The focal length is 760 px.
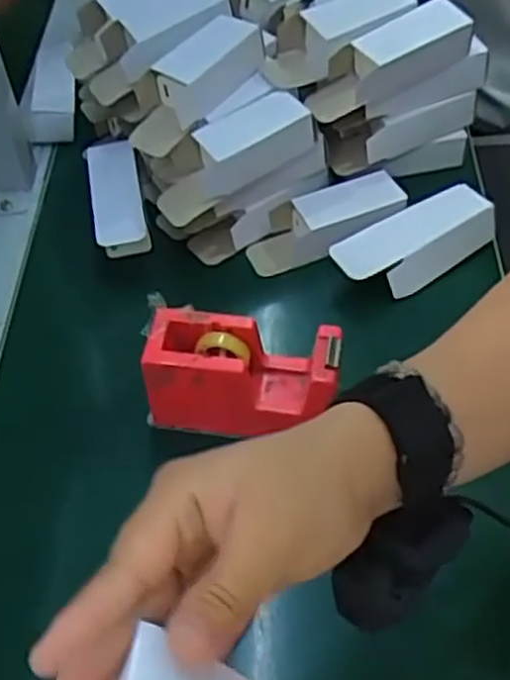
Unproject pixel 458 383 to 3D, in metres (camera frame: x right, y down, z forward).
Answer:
(0.085, 0.019, 0.322)

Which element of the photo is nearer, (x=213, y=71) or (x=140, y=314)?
(x=213, y=71)

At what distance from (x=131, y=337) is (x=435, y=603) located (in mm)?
368

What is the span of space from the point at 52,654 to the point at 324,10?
57.2 cm

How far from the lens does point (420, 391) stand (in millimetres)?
284

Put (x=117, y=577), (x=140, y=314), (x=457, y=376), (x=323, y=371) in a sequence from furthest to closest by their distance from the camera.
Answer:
(x=140, y=314) → (x=323, y=371) → (x=457, y=376) → (x=117, y=577)

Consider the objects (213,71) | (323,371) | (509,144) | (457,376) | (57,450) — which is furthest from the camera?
(509,144)

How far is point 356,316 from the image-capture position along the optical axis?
0.613m

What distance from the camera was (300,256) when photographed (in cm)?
63.6

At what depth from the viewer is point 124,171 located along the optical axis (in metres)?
0.674

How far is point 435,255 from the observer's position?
0.614m

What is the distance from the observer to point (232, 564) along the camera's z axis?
0.235 metres

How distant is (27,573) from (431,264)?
51.1cm

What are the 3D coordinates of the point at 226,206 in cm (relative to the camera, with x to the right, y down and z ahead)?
(-2.4, -10.9, 63.1)

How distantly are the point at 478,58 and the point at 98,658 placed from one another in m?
0.579

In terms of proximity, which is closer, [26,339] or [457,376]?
[457,376]

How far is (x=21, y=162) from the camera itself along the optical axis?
70.9 centimetres

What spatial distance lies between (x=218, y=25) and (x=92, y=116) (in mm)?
170

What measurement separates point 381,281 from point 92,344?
27.1 centimetres

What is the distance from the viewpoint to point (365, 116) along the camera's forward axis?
2.124 ft

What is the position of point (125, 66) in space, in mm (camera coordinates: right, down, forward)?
(-109, -229, 650)

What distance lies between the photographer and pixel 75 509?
780mm
